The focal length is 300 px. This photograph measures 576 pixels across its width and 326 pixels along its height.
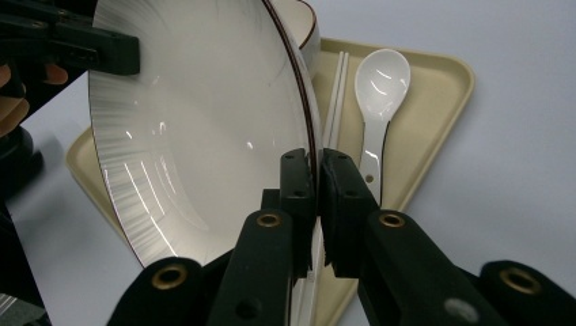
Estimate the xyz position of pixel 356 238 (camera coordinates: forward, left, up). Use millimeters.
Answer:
(78, -18, -20)

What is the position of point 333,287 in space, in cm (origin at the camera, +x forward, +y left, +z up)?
(22.0, -3.5, -9.3)

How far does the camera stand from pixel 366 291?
0.07 metres

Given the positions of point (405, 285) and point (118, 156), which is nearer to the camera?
point (405, 285)

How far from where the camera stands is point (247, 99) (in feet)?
0.55

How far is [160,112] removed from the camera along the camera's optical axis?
0.675ft

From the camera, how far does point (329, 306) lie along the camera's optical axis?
216mm

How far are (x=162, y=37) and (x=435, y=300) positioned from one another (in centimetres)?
20.1

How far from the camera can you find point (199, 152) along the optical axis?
0.643 feet

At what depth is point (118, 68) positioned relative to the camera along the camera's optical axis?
19.8 cm

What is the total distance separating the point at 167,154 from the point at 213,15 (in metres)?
0.10

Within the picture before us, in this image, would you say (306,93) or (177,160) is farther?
(177,160)

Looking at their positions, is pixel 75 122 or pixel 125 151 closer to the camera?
pixel 125 151

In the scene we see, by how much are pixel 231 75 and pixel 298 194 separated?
0.11 m

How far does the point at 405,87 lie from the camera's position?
0.27 metres

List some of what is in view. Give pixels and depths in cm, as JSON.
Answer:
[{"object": "spoon", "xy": [379, 95], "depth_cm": 28.0}]

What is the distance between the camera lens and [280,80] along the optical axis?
142 mm

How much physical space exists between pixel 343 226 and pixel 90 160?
436 millimetres
